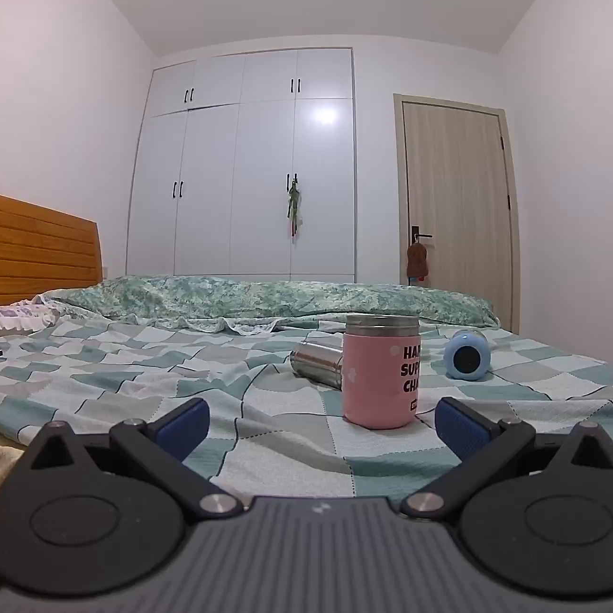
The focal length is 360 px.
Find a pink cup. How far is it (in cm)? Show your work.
Position in the image: (380, 374)
Edge pixels: (342, 371), (419, 373)
Apparent size = sqrt((419 - 342)^2 + (373 - 371)^2) = 77 px
Real size ≈ 7.7 cm
Depth = focal length * real size / apparent size = 360 * 7.7 / 77 = 36.0 cm
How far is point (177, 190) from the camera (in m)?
2.328
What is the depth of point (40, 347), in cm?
64.4
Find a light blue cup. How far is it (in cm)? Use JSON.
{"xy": [466, 355], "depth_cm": 53.5}
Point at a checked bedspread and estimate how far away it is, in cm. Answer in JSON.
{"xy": [135, 376], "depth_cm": 45.0}
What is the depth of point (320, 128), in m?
2.285
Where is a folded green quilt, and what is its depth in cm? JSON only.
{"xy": [278, 296], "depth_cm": 121.8}
